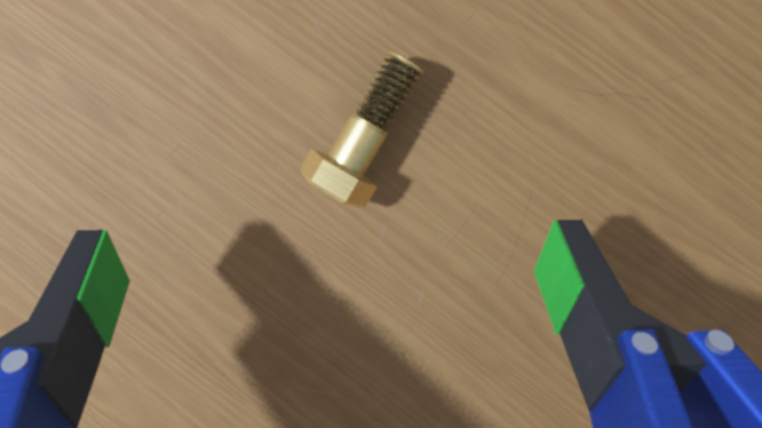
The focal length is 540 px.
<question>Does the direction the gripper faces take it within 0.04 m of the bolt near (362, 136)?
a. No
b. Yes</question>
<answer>b</answer>
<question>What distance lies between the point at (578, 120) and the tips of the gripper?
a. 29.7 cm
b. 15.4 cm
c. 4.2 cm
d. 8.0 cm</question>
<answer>d</answer>
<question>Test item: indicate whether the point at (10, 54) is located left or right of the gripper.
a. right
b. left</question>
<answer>b</answer>
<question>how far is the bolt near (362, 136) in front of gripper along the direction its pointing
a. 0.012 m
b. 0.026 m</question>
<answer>b</answer>
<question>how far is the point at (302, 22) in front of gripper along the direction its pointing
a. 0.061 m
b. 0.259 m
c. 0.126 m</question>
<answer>a</answer>
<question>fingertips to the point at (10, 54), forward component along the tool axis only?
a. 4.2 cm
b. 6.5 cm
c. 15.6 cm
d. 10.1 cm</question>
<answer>b</answer>
